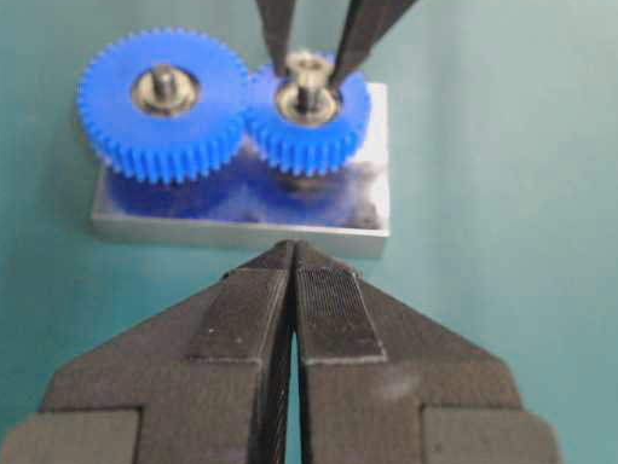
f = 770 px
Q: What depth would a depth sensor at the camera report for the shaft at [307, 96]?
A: About 14.1 in
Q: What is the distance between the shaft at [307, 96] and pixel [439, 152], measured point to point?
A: About 4.3 in
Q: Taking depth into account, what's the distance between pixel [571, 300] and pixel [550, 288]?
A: About 0.5 in
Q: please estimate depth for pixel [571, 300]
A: About 15.4 in
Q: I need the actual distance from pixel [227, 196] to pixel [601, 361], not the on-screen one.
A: About 8.0 in
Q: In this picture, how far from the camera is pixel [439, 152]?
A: About 17.2 in
